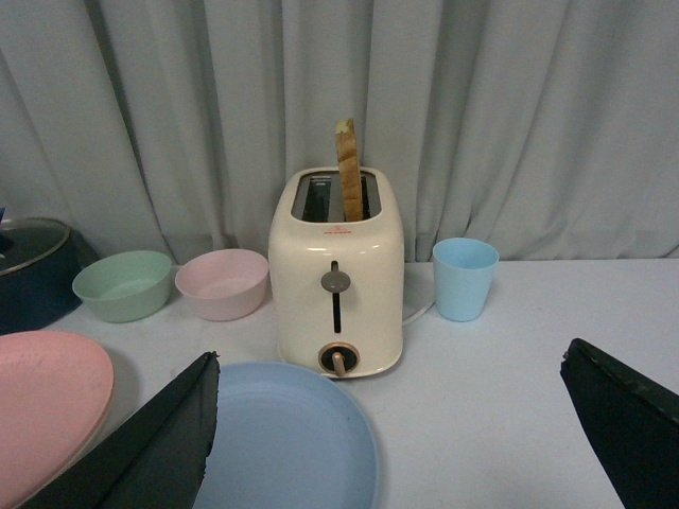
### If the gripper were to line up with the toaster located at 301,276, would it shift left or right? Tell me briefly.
Left for the toaster located at 301,276.

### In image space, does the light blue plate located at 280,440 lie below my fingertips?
Yes.

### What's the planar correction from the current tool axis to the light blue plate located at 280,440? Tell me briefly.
Move 2.4 in to the left and 10.1 in down.

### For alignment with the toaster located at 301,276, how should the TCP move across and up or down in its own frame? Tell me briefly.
Move 1.7 in to the left and 5.1 in down.

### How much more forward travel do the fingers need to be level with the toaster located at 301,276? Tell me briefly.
9.4 in or so.

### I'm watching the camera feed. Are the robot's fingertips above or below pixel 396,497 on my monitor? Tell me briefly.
The robot's fingertips appear above pixel 396,497 in the picture.

